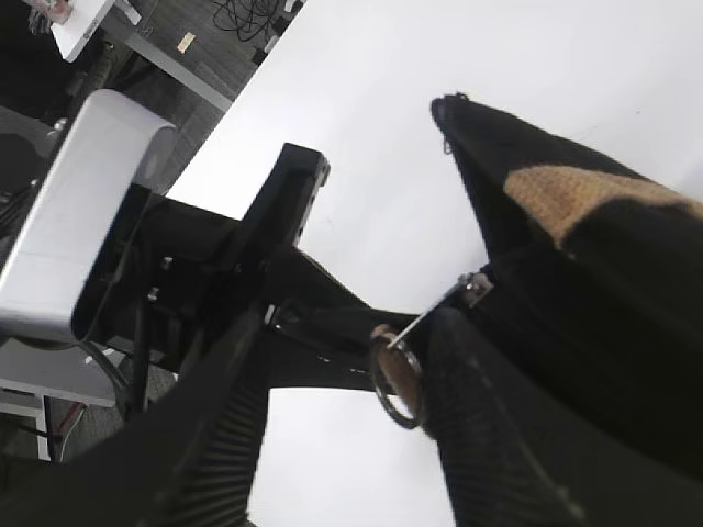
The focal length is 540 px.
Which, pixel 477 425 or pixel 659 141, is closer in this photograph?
pixel 477 425

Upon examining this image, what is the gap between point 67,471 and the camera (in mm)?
65

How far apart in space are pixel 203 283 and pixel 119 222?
0.134ft

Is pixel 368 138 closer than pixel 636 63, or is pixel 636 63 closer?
pixel 636 63

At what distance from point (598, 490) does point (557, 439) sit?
0.49 inches

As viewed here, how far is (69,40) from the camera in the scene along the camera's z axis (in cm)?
157.0

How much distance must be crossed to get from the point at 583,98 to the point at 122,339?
1.017 ft

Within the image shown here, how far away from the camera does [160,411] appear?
0.08 meters

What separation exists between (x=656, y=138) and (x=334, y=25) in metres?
0.37

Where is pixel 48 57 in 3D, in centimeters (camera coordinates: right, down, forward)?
(-129.6, -79.1, 230.9)

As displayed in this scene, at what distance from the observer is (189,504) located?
2.54 inches

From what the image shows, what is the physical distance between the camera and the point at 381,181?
44.7 cm

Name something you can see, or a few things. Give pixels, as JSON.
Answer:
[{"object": "silver ring", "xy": [397, 377]}]

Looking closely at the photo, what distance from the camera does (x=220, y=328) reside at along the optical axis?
0.665ft

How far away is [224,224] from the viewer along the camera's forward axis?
217 mm

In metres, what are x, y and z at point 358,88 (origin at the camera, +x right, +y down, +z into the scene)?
(0.004, -0.148, 0.514)

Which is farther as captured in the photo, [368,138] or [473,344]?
[368,138]

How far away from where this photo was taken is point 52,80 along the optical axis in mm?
2414
